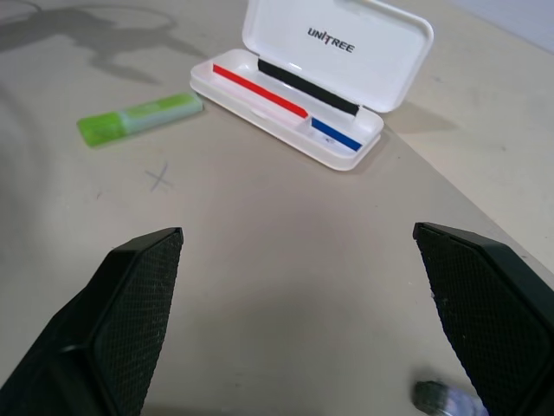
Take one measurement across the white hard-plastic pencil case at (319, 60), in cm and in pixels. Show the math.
Physical span: about 19.1 cm
Edges: (245, 18), (399, 106)
Span in pixels = sqrt((399 - 245)^2 + (106 - 18)^2) = 177 px
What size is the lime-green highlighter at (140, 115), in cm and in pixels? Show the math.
Physical span: about 11.1 cm
Edges: (82, 134), (198, 97)
Span in pixels = sqrt((198 - 82)^2 + (134 - 97)^2) = 122 px
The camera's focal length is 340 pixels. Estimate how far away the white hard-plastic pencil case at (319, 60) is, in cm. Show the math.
Distance from the camera = focal length * physical span / span in pixels = 340 * 19.1 / 177 = 36.7 cm
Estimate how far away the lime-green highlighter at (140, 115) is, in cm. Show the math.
Distance from the camera = focal length * physical span / span in pixels = 340 * 11.1 / 122 = 30.9 cm
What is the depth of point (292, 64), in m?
0.36
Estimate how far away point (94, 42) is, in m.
0.38
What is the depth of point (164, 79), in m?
0.35
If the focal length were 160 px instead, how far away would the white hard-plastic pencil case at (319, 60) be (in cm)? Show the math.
Distance from the camera = focal length * physical span / span in pixels = 160 * 19.1 / 177 = 17.3 cm
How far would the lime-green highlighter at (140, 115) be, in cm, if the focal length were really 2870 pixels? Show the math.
Distance from the camera = focal length * physical span / span in pixels = 2870 * 11.1 / 122 = 261.1 cm
